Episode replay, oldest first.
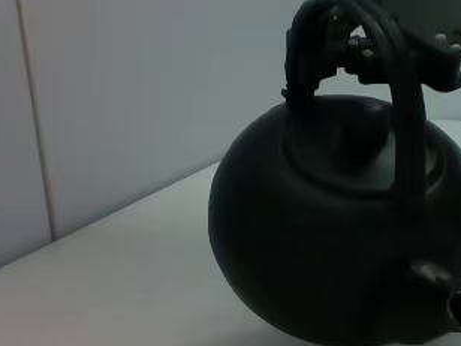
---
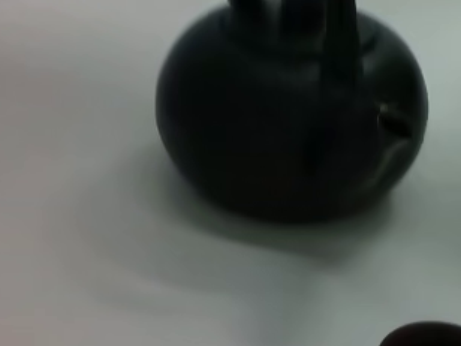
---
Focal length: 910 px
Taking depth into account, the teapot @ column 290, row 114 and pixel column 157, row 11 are 310 mm apart.
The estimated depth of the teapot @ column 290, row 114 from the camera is 381 mm.
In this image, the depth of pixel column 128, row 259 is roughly 411 mm.
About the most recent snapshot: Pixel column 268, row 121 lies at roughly 384 mm from the camera.
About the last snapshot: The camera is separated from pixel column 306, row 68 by 385 mm.
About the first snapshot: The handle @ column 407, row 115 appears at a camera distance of 347 mm.
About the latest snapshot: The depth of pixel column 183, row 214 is 443 mm.
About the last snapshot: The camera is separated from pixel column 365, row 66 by 399 mm.
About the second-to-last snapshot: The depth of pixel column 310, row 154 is 378 mm.
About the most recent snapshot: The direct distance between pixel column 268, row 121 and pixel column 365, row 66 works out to 53 mm.
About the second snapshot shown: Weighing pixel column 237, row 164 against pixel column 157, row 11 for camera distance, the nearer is pixel column 237, row 164.
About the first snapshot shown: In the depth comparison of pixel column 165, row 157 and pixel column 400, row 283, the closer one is pixel column 400, row 283.
